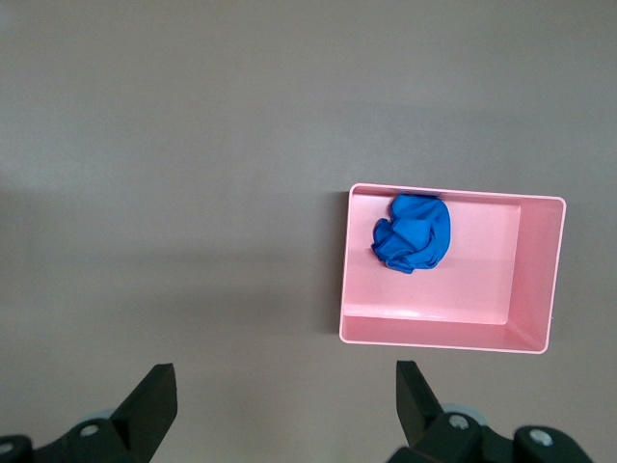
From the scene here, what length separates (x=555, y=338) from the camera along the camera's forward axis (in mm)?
673

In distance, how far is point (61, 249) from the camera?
2.171 ft

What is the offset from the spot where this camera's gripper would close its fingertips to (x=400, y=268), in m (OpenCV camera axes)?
(0.163, 0.001, 0.469)

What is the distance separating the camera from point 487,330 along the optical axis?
2.135 ft

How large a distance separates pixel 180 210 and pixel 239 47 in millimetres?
295

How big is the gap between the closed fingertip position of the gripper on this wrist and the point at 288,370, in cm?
55.4

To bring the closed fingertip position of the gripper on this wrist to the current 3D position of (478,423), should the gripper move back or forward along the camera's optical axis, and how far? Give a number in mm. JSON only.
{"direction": "back", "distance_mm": 60}

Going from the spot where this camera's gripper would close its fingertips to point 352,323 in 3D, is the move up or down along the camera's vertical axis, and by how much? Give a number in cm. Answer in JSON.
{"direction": "down", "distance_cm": 9.6}

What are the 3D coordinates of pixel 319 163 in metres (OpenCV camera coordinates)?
(0.015, -0.120, 0.644)

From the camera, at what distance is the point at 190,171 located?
64.6cm

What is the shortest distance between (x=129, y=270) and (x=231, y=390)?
11.29 inches

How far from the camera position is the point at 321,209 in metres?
0.652

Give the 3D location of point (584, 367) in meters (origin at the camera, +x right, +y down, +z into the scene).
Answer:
(0.502, 0.246, 0.678)

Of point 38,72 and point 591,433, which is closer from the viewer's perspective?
point 38,72

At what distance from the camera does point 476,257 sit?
65.9cm

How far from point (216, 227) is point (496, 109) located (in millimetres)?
524

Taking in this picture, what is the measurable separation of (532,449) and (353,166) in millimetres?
578

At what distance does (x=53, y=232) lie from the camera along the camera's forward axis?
25.93 inches

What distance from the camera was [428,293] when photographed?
2.187ft

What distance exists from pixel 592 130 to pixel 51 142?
0.935 m

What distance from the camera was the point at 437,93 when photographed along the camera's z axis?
2.068 ft

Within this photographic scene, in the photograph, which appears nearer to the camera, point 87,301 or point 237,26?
point 237,26

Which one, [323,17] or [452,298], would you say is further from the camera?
[452,298]

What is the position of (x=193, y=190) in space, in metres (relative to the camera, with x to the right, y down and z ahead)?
(-0.205, -0.074, 0.650)

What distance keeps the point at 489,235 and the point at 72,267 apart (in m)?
0.745
